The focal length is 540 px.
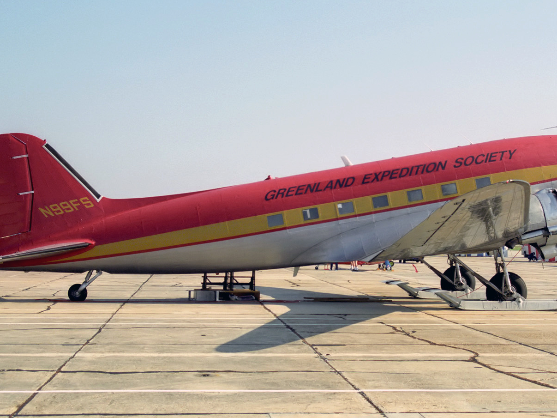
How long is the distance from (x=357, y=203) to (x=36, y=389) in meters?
12.2

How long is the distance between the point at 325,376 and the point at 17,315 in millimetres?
10514

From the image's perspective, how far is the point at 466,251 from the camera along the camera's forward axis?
1765 centimetres

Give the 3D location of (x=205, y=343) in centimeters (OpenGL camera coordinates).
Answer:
(-156, -288, -1172)

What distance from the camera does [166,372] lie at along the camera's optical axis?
909cm

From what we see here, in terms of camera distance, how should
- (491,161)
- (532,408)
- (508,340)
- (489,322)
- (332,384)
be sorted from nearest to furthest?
1. (532,408)
2. (332,384)
3. (508,340)
4. (489,322)
5. (491,161)

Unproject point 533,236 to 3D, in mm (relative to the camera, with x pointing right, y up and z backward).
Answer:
(8116, -867, -17008)

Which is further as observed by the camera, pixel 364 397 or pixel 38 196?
pixel 38 196

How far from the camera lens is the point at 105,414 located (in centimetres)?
677

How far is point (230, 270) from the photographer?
18.7m

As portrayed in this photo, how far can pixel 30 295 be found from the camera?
21.5 m

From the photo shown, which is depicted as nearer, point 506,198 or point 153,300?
point 506,198

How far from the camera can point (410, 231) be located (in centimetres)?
1577

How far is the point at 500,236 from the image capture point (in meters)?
16.5

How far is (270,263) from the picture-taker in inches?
724

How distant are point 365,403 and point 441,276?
45.9ft

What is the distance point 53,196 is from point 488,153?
14.6 metres

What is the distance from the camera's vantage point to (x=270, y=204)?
1818 cm

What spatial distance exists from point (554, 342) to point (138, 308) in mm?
12118

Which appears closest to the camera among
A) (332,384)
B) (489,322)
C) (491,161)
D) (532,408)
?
(532,408)

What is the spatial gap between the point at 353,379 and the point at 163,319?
7877mm

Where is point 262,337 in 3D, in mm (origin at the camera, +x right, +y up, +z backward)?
(-352, -2917, -12392)

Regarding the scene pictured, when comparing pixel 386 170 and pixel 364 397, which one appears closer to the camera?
pixel 364 397
